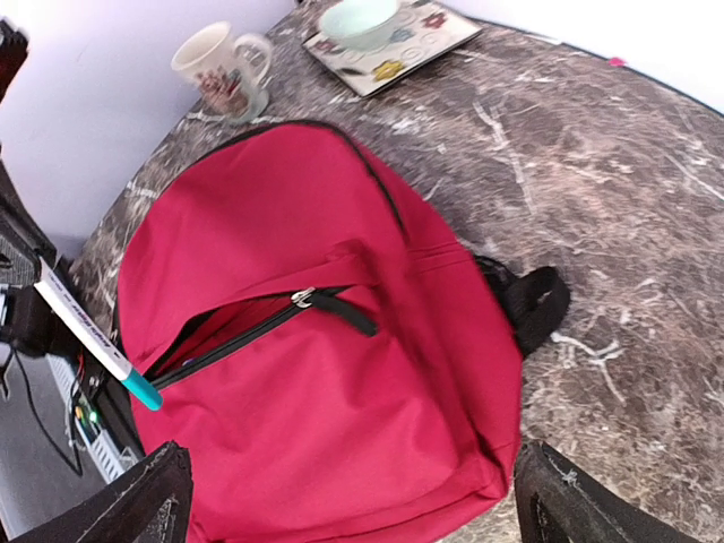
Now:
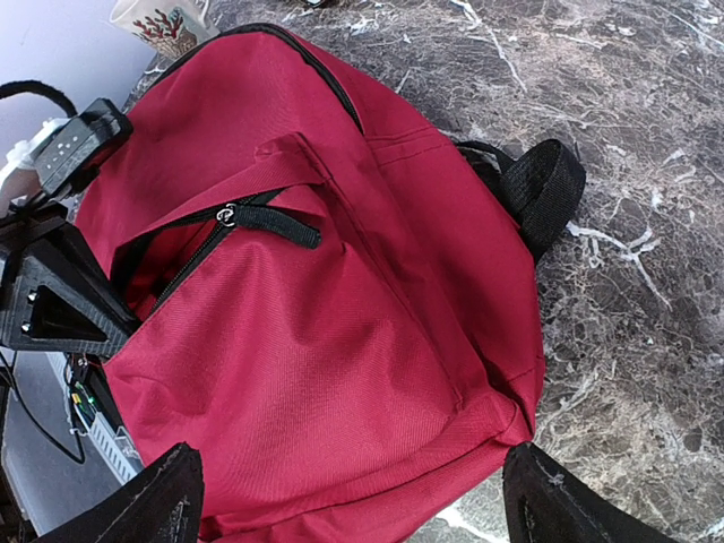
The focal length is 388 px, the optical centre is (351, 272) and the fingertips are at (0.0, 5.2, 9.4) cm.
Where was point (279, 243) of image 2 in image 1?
[343, 327]
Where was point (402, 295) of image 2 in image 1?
[427, 380]
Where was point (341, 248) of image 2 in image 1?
[386, 338]
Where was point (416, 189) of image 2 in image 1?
[441, 295]
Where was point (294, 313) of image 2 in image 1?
[347, 383]
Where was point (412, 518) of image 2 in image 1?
out of view
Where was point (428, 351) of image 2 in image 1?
[442, 424]
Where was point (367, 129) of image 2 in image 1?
[411, 242]
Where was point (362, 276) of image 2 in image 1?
[401, 363]
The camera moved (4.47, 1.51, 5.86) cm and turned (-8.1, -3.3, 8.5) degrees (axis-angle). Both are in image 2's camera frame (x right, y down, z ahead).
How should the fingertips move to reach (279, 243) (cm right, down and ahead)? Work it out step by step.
Same point in image 1: (343, 327)
Lens distortion: small
Without the rotation = (343, 327) rotated by (8.1, 3.3, -8.5) degrees = (369, 271)
Parallax in x = 369 - 279 = 90 px
Pixels from centre = 369 - 351 = 18 px
Depth = (focal length × move right - pixels from centre × move ahead) / parallax = (388 × 4.47 - 18 × 5.86) / 90 = (1734.36 - 105.48) / 90 = 1628.88 / 90 = 18.1 cm
Right of the camera = (x - centre x) × depth / focal length = (279 - 351) × 18.1 / 388 = -3.4 cm
Down from the camera = (y - centre y) × depth / focal length = (243 - 272) × 18.1 / 388 = -1.4 cm
Offset = (right, down, depth) - fingertips = (-3.4, -1.4, 18.1) - (0.0, 5.2, 9.4) = (-3.4, -6.6, 8.7) cm
Is that point where the fingertips would close? no
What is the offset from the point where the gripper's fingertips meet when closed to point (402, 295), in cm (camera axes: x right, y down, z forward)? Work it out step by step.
Same point in image 1: (427, 380)
Lens distortion: small
Without the rotation = (427, 380) rotated by (8.1, 3.3, -8.5) degrees = (459, 310)
Parallax in x = 459 - 402 = 57 px
Pixels from centre = 459 - 351 = 108 px
Depth = (focal length × move right - pixels from centre × move ahead) / parallax = (388 × 4.47 - 108 × 5.86) / 57 = (1734.36 - 632.88) / 57 = 1101.48 / 57 = 19.3 cm
Right of the camera = (x - centre x) × depth / focal length = (402 - 351) × 19.3 / 388 = 2.5 cm
Down from the camera = (y - centre y) × depth / focal length = (295 - 272) × 19.3 / 388 = 1.1 cm
Offset = (right, down, depth) - fingertips = (2.5, 1.1, 19.3) - (0.0, 5.2, 9.4) = (2.5, -4.1, 9.9) cm
Is that point where the fingertips would close? no
